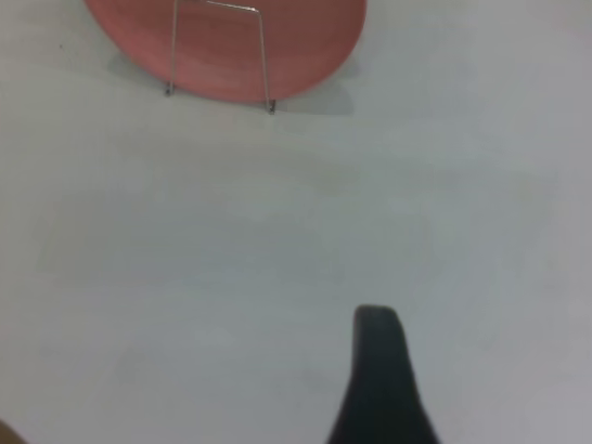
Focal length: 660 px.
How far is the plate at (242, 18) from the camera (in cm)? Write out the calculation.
Physical size ~ 20.5 cm
Edge pixels: (94, 18), (364, 18)
Size in the image = 364 - 94 = 270 px
Depth = focal length * physical size / size in the image = 660 * 20.5 / 270 = 50.1 cm
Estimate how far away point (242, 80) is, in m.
0.534
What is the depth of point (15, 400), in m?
0.405
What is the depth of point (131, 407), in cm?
40.7
